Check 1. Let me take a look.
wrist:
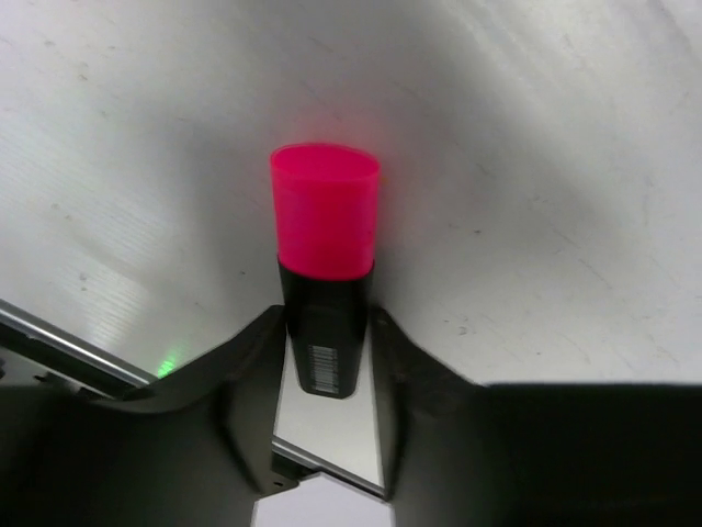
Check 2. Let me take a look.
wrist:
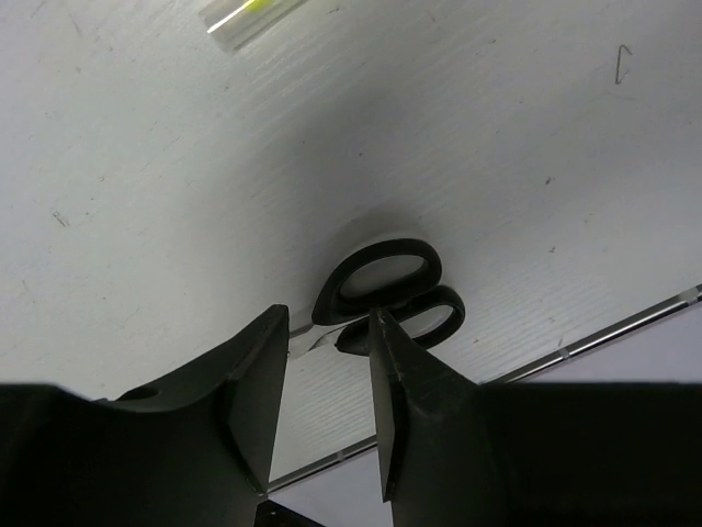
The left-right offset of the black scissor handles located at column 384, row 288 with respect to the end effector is 0.02 m to the right.
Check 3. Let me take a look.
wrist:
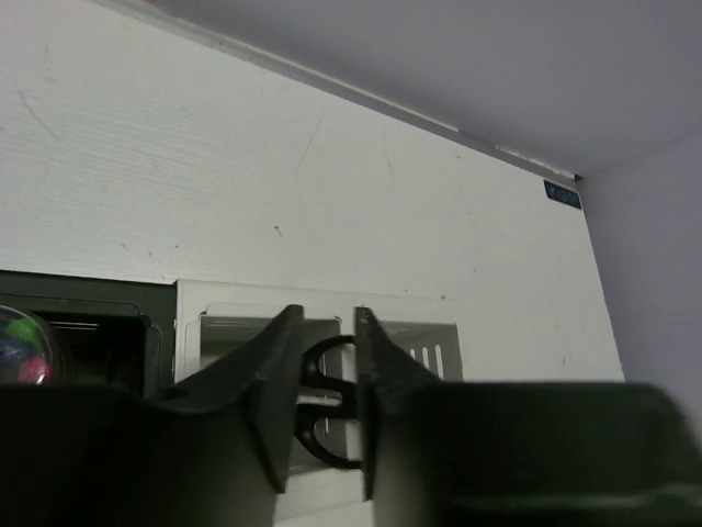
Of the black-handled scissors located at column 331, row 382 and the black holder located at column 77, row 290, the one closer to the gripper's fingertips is the black-handled scissors.
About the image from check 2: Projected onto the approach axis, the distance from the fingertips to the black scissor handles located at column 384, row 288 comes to 0.03 m.
